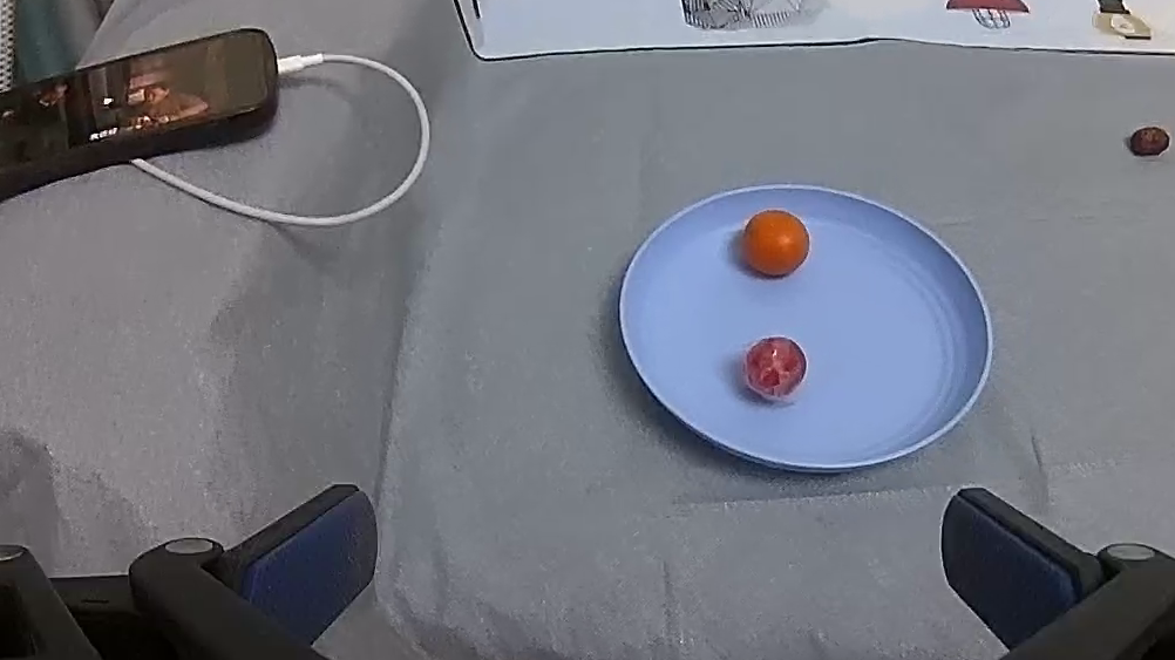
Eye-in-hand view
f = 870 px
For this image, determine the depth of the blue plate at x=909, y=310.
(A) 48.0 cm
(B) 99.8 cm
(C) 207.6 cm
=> A
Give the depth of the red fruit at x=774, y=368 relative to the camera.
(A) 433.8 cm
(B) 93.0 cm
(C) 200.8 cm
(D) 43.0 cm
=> D
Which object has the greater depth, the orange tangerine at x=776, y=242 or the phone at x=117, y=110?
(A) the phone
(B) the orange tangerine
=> B
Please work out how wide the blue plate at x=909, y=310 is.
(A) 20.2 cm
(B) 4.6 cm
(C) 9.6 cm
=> A
